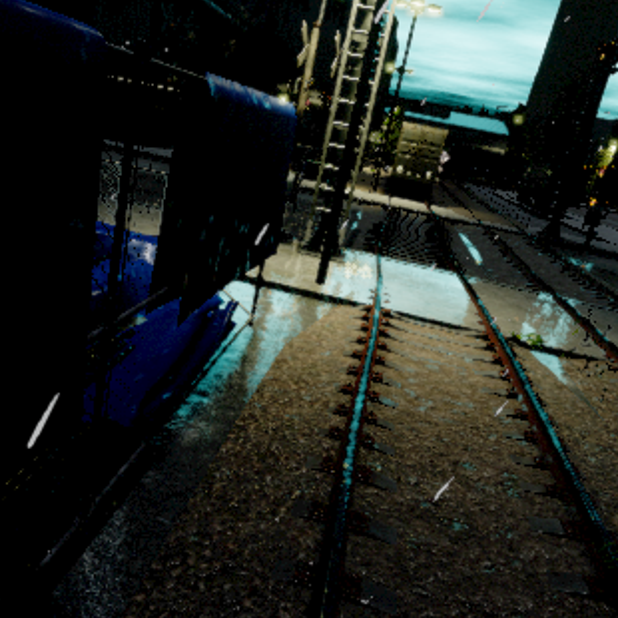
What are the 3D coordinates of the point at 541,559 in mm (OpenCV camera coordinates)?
(1796, 1954, 5021)

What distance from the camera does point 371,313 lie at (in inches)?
434

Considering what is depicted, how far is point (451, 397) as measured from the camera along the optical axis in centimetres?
807

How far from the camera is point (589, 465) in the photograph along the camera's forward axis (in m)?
6.91

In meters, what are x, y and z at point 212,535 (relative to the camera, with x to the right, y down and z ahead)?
(-0.70, 1.63, 4.53)

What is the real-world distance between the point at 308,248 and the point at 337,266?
105cm

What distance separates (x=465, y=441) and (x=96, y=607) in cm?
426

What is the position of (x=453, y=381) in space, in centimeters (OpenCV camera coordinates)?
(194, 100, 871)

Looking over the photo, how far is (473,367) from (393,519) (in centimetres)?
484

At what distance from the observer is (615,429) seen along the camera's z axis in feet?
27.8

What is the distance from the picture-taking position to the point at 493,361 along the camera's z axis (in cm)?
992

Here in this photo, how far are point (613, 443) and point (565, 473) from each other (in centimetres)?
210

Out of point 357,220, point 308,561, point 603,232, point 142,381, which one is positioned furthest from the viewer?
point 603,232

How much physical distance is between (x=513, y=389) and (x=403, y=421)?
229 centimetres

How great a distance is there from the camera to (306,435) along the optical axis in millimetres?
6180

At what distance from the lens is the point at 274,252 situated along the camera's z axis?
872 centimetres

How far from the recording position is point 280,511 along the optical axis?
4.88 metres

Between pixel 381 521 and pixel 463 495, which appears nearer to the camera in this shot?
pixel 381 521

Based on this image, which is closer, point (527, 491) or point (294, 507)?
point (294, 507)

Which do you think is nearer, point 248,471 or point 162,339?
point 248,471

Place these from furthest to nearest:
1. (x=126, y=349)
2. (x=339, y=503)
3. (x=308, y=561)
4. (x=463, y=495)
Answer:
(x=126, y=349) > (x=463, y=495) > (x=339, y=503) > (x=308, y=561)

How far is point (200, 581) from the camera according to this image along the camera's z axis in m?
4.04

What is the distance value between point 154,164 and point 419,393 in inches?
1007
